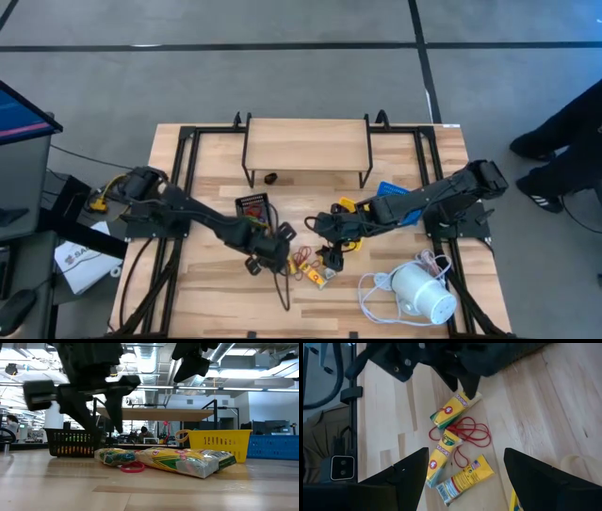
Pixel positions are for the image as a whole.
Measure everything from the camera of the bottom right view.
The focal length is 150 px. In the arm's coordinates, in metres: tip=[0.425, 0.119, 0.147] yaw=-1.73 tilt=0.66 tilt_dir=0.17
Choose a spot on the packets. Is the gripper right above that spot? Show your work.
Packets: at (443, 457)
Where the gripper would land: (480, 461)
Error right in the picture ≈ -0.058 m
Error up in the picture ≈ 0.006 m
Picture right, in the arm's axes = (cos(yaw), sin(yaw)) = (cos(-1.73), sin(-1.73)) = (-0.159, -0.987)
Picture up, in the arm's axes = (-sin(yaw), cos(yaw)) = (0.987, -0.159)
Move = error right × picture right + error up × picture up = -0.058 × (-0.159, -0.987) + 0.006 × (0.987, -0.159) = (0.015, 0.056) m
Goal = tip + move = (0.425, 0.119) + (0.015, 0.056) = (0.440, 0.175) m
Distance to move = √(0.015² + 0.056²) = 0.058 m
Lined up (within 0.02 m)? 0.058 ≥ 0.02, so no
